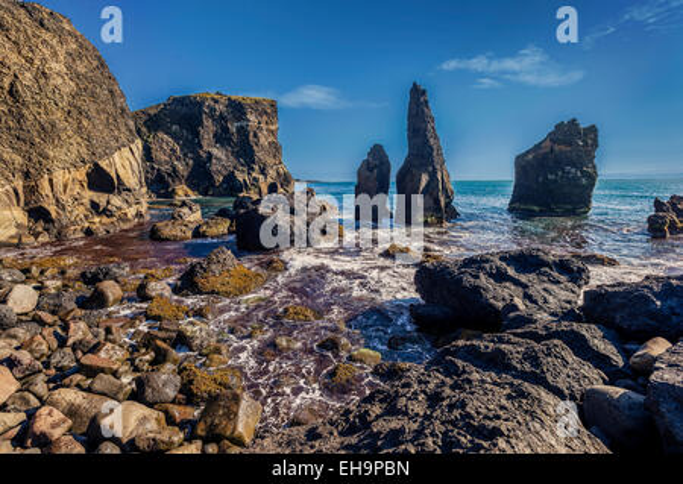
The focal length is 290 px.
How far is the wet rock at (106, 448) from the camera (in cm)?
387.1
